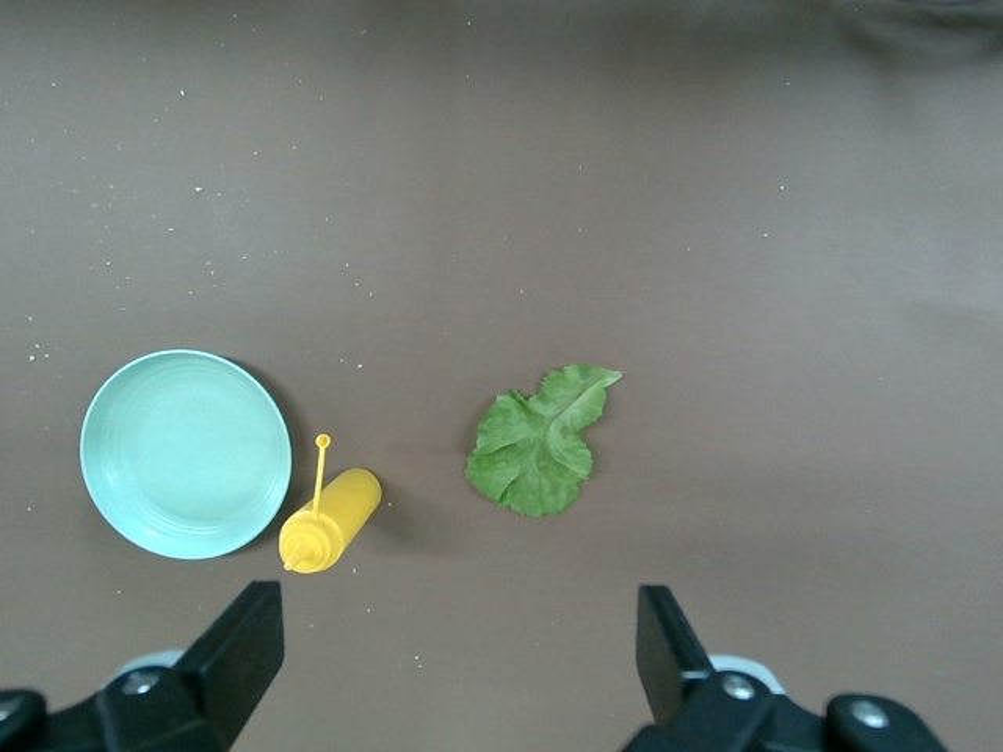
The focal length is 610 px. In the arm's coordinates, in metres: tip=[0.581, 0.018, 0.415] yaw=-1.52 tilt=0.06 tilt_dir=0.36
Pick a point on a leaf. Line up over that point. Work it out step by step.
Leaf: pixel (530, 458)
Where the gripper would land: (498, 418)
Gap right in the image ≈ 0.030 m
Gap up in the image ≈ -0.039 m
Image right, in the arm's axes = (cos(yaw), sin(yaw)) = (cos(-1.52), sin(-1.52)) = (0.051, -0.999)
Image up, in the arm's axes = (-sin(yaw), cos(yaw)) = (0.999, 0.051)
Move = gap right · image right + gap up · image up = 0.030 · (0.051, -0.999) + (-0.039) · (0.999, 0.051) = (-0.037, -0.032) m
Target = tip + move = (0.581, 0.018) + (-0.037, -0.032) = (0.544, -0.014) m
Length of the move = √((-0.037)² + (-0.032)²) = 0.049 m
Lined up already (within 0.02 m)? 0.049 ≥ 0.02, so no
